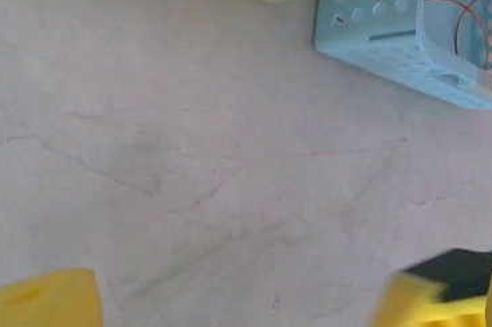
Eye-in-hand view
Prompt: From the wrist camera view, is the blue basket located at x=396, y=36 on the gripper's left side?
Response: nope

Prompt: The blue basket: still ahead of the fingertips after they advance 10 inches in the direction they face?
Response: nope

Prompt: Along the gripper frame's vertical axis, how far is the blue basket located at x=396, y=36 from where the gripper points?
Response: down: 0.8 inches

